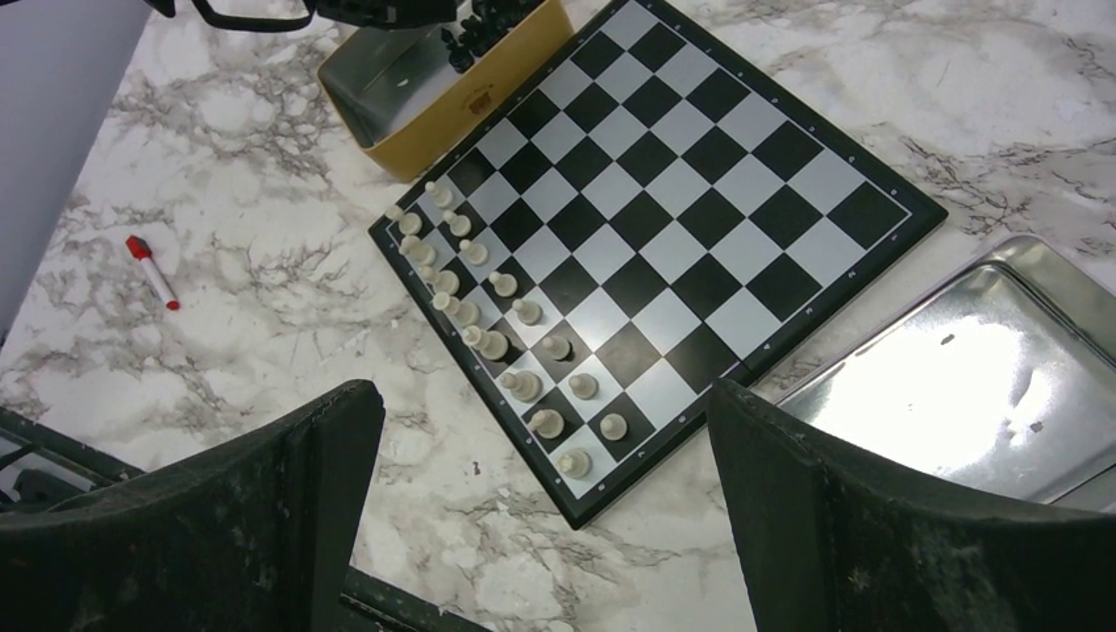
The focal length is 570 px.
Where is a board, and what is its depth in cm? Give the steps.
Position in the image: (683, 213)
Edge pixels: (468, 376), (793, 97)
Apparent size = √((793 − 468)² + (376 − 97)²) = 428 px
Real size ≈ 28.1 cm
Depth = focal length × real size / apparent size = 570 × 28.1 / 428 = 37.4 cm
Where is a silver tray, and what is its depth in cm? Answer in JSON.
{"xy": [970, 391], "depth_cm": 30.3}
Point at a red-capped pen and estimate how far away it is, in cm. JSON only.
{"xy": [137, 246], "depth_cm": 55.3}
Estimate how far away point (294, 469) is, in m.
0.101
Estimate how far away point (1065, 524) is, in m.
0.042
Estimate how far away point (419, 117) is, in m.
0.423
